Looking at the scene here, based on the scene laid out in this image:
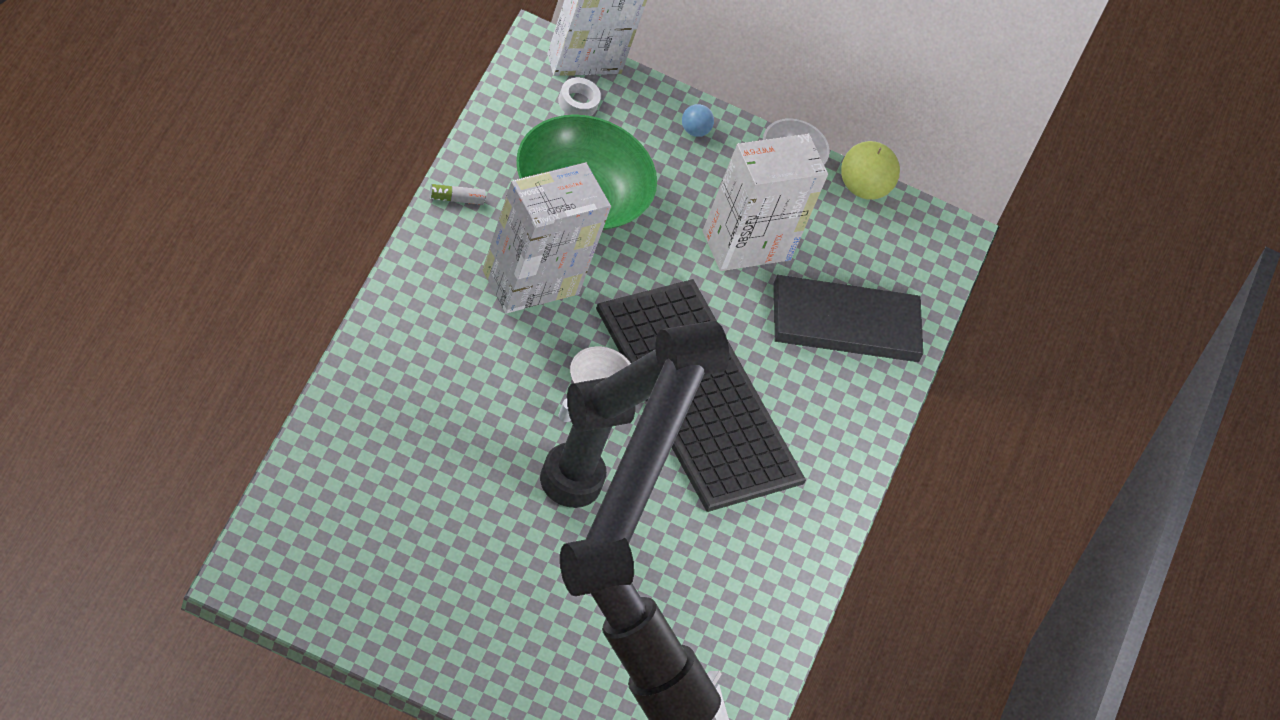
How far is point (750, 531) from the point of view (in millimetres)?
4284

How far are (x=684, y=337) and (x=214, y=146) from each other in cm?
172.9

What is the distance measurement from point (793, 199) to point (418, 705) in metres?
0.796

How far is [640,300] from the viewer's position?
14.509ft

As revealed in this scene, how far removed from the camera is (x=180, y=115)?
544.6 cm

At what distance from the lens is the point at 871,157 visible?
457.3 cm

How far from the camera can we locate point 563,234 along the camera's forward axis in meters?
4.296

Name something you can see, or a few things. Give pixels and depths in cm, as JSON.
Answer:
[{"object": "box", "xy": [847, 318], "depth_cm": 447.5}]

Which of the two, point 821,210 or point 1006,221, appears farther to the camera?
point 1006,221

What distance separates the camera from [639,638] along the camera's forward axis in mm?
3804

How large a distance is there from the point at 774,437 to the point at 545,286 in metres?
0.321

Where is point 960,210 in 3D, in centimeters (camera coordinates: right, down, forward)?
(39.8, -18.6, 464.5)

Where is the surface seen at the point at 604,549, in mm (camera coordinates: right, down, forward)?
(-36, 191, 3775)

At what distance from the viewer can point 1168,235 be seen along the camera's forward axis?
5756 millimetres

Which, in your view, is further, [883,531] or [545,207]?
[883,531]

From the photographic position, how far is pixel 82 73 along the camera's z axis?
5.449 metres

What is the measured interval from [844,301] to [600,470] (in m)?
0.429

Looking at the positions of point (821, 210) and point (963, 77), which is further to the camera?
point (963, 77)
